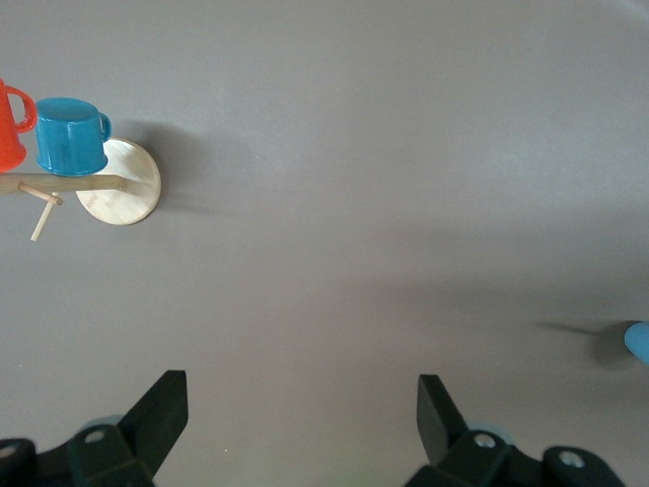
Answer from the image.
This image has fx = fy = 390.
Q1. Please compute the straight-line distance between point <77, 346> and point <41, 392>. Use inches. Number only.
A1. 4.4

Q2. Could you estimate how far point <435, 203> is from the camera? Use inches. Number only.
A2. 23.7

Q3. Find the distance between point <82, 248> and the camera. Use inches. Number only.
A3. 24.5

Q4. Between point <469, 460> and point <397, 218>, what's closest to the camera?
A4. point <469, 460>

Q5. I'm wondering how far point <435, 203> is from point <320, 265>. Use inches. Number only.
A5. 7.9

